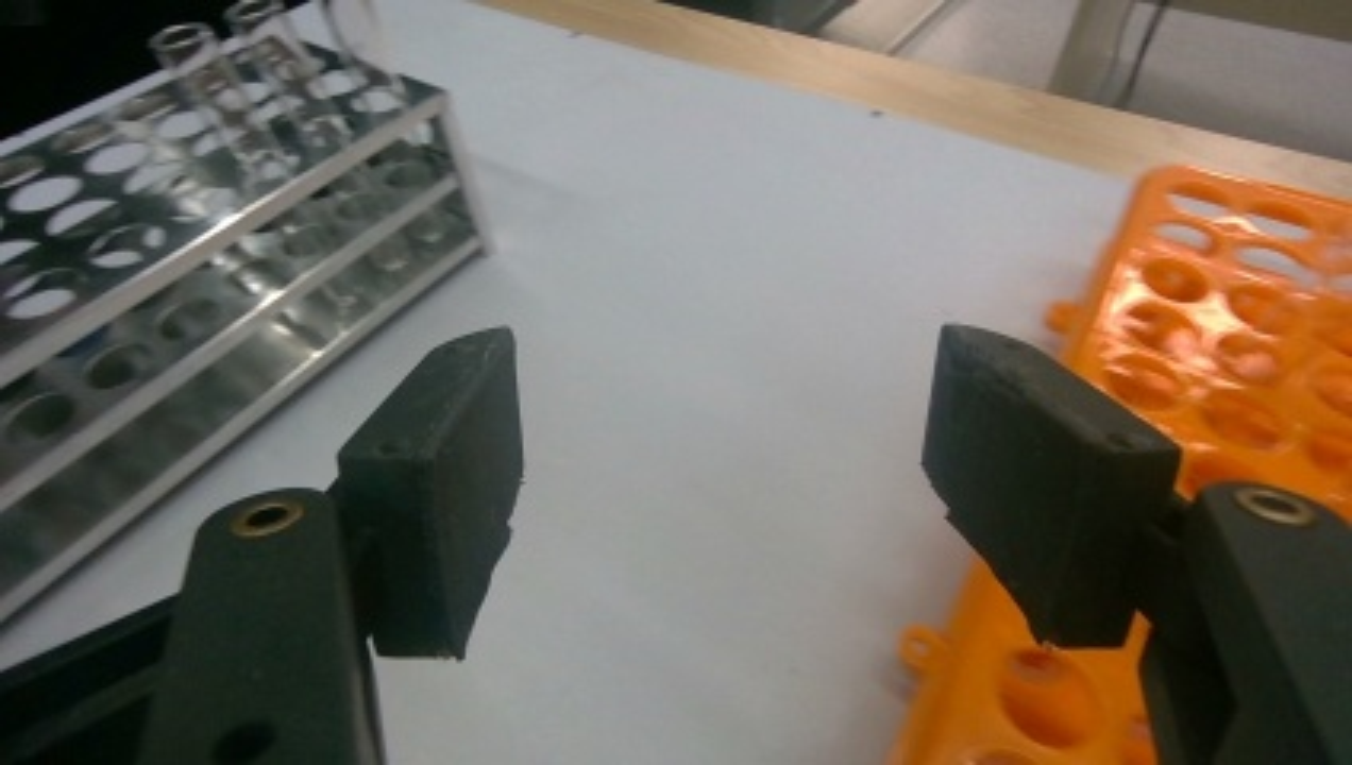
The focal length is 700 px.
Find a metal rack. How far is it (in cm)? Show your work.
Position in the image: (199, 304)
Edges: (54, 135), (266, 411)
Size in pixels = √((266 − 54)² + (411 − 135)²) = 348 px
True size ≈ 11.7 cm
Depth = focal length × true size ÷ size in pixels = 700 × 11.7 ÷ 348 = 23.5 cm
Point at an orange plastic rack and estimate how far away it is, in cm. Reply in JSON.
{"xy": [1210, 326], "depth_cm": 18.8}
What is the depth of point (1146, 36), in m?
1.191
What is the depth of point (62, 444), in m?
0.192
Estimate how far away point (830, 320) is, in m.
0.265
